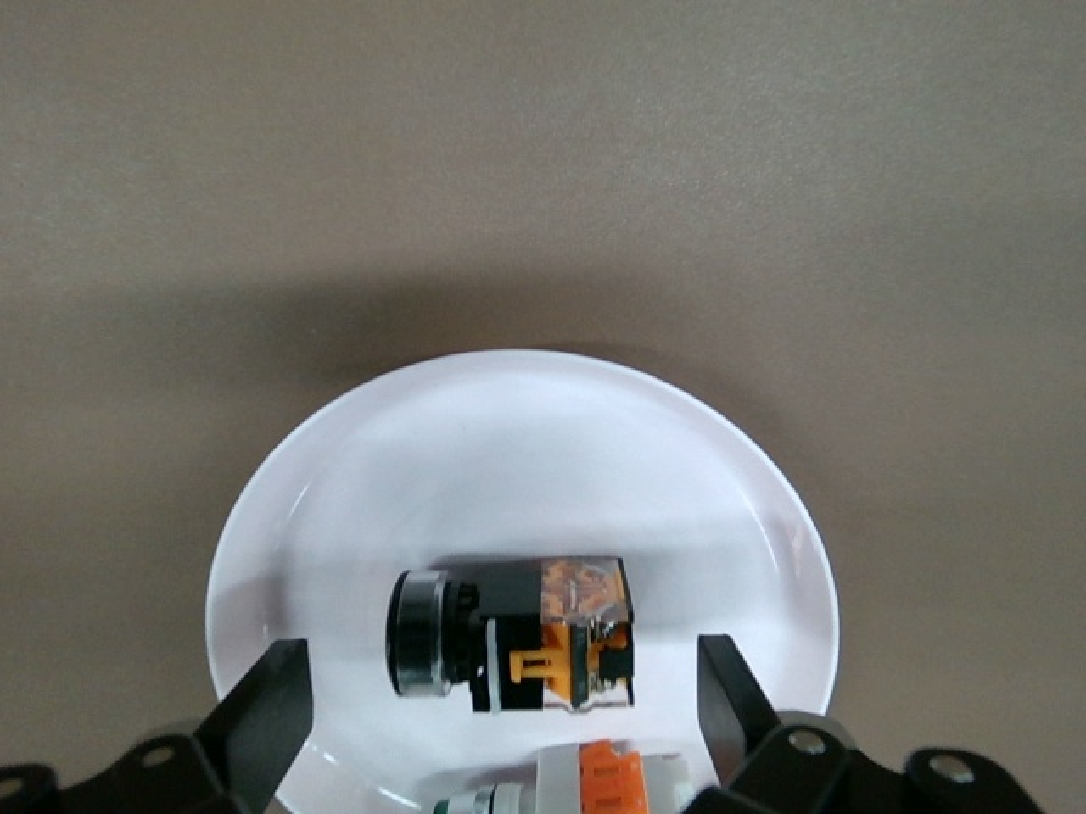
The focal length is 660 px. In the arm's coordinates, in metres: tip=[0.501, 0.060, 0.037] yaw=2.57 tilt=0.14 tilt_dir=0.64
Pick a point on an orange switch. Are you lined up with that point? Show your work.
Orange switch: at (511, 636)
Going straight down, the gripper lands at: (506, 629)
Gap right in the image ≈ 0.001 m
Gap up in the image ≈ -0.002 m
Image right, in the arm's axes = (cos(yaw), sin(yaw)) = (cos(2.57), sin(2.57)) = (-0.841, 0.541)
Image up, in the arm's axes = (-sin(yaw), cos(yaw)) = (-0.541, -0.841)
Move = gap right × image right + gap up × image up = 0.001 × (-0.841, 0.541) + (-0.002) × (-0.541, -0.841) = (0.000, 0.002) m
Goal = tip + move = (0.501, 0.060) + (0.000, 0.002) = (0.501, 0.062) m
Distance to move = √(0.000² + 0.002²) = 0.002 m
Lined up (within 0.02 m)? 0.002 < 0.02, so yes
